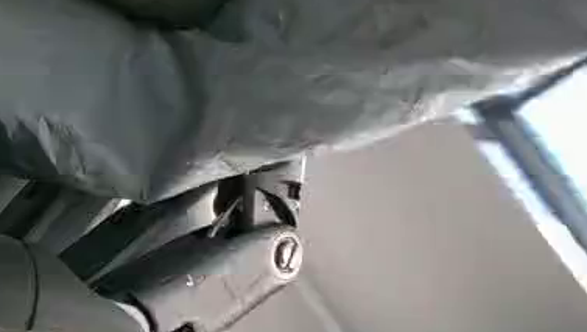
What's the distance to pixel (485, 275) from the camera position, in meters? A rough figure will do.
About 2.61 meters

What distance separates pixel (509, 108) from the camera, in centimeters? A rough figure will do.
About 241 centimeters

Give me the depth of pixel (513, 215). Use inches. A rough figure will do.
About 97 inches

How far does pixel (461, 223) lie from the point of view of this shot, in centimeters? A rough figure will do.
About 260 centimeters

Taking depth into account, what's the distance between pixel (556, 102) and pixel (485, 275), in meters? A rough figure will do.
About 0.70 meters

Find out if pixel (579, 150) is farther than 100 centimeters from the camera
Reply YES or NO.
YES

